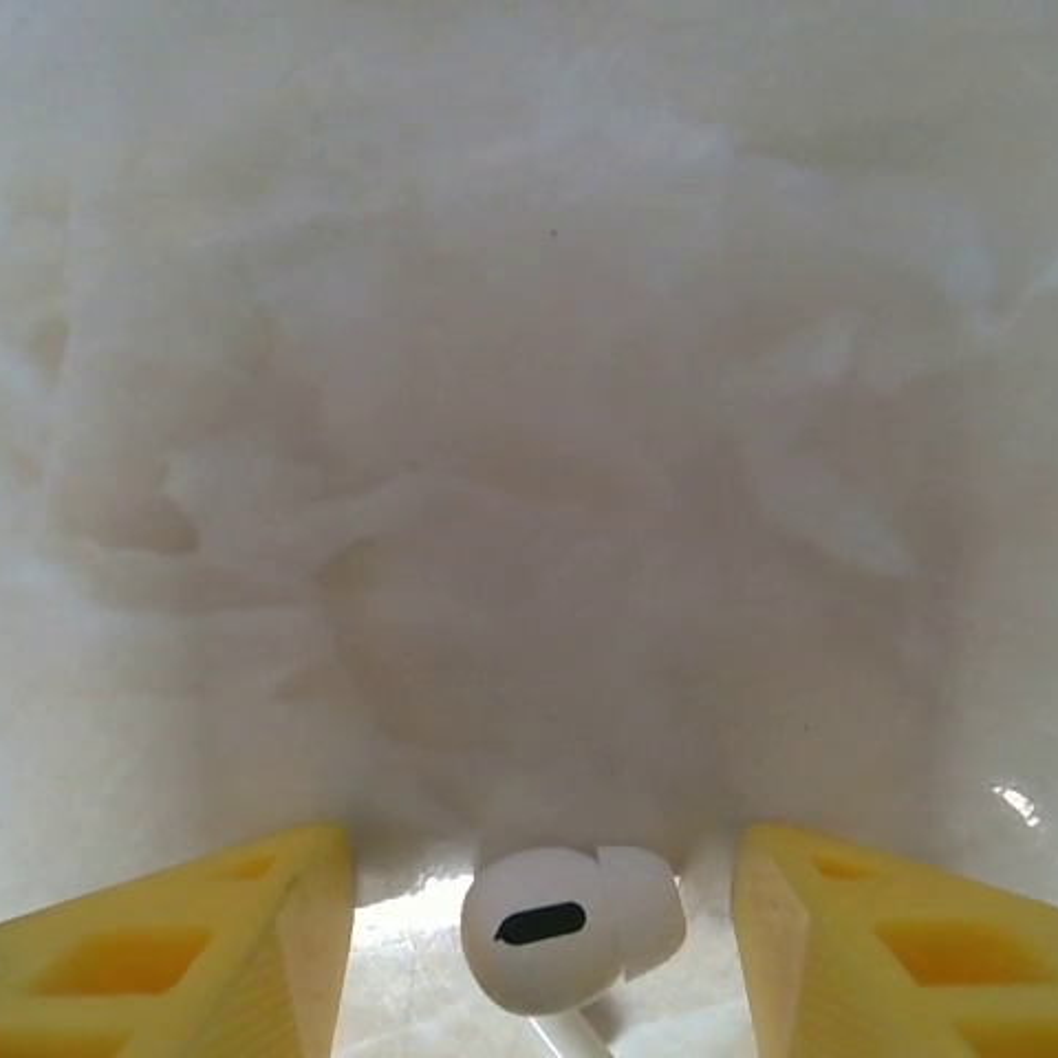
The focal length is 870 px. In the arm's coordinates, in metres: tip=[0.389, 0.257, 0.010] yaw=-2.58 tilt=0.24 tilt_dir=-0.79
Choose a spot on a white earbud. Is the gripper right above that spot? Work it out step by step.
White earbud: at (574, 929)
Going straight down, the gripper lands at: (546, 865)
Offset right in the image ~ 0.003 m
Offset up in the image ~ 0.001 m
Image right, in the arm's axes = (cos(yaw), sin(yaw)) = (cos(-2.58), sin(-2.58)) = (-0.846, -0.533)
Image up, in the arm's axes = (-sin(yaw), cos(yaw)) = (0.533, -0.846)
Move = offset right * image right + offset up * image up = 0.003 * (-0.846, -0.533) + 0.001 * (0.533, -0.846) = (-0.002, -0.002) m
Goal = tip + move = (0.389, 0.257) + (-0.002, -0.002) = (0.387, 0.255) m
Length of the move = sqrt((-0.002)**2 + (-0.002)**2) = 0.003 m
Lined up (within 0.02 m)? 0.003 < 0.02, so yes
